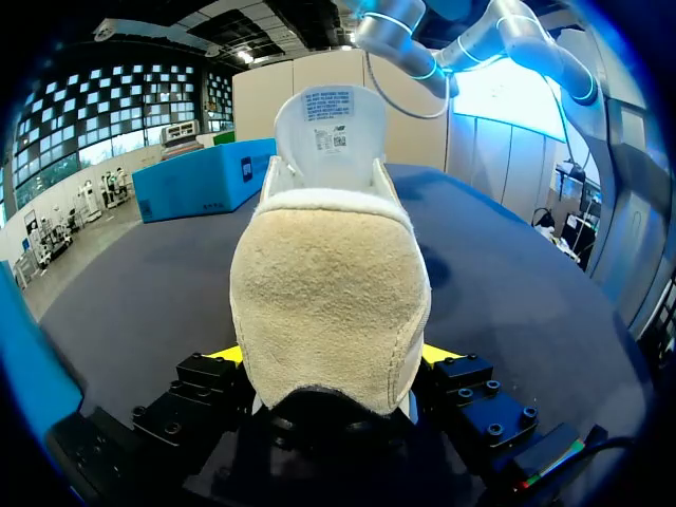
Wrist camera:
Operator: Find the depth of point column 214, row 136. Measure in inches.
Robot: About 138.9 inches from the camera.
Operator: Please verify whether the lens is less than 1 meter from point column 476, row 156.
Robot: No
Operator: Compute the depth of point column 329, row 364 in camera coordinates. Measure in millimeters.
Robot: Its depth is about 58 millimeters.
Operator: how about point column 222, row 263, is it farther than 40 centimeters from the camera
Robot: No
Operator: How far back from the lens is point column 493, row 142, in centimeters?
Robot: Roughly 164.2 centimeters.
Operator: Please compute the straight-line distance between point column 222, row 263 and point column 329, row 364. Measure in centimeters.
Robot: Best guess: 23.8 centimeters.
